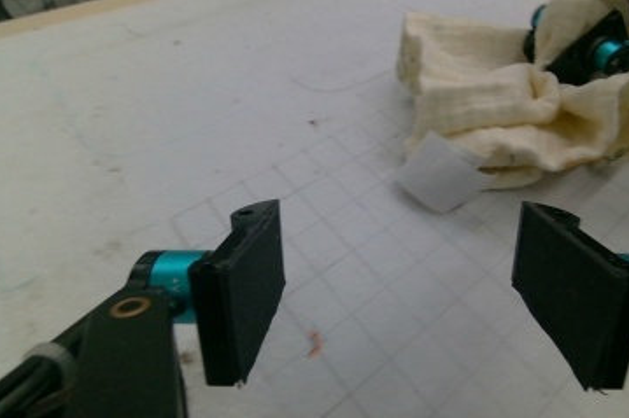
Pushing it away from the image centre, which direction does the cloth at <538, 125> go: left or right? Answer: right
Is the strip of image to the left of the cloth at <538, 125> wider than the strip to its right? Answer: yes
